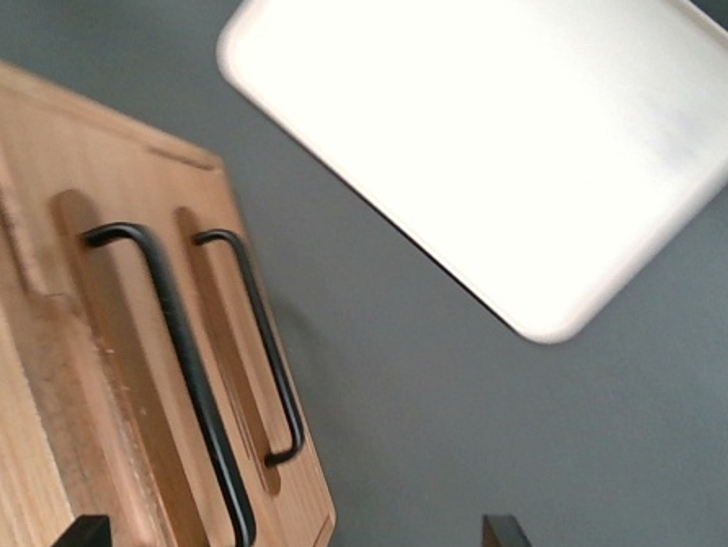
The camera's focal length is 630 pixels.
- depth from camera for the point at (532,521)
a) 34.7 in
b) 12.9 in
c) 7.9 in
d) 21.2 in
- d
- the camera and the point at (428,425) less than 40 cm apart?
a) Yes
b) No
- b
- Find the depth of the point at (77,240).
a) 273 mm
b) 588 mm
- a
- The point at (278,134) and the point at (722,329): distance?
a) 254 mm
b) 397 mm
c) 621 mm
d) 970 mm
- b
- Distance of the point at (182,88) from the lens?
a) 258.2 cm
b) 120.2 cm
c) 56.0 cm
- c
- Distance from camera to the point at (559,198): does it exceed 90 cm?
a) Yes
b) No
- b
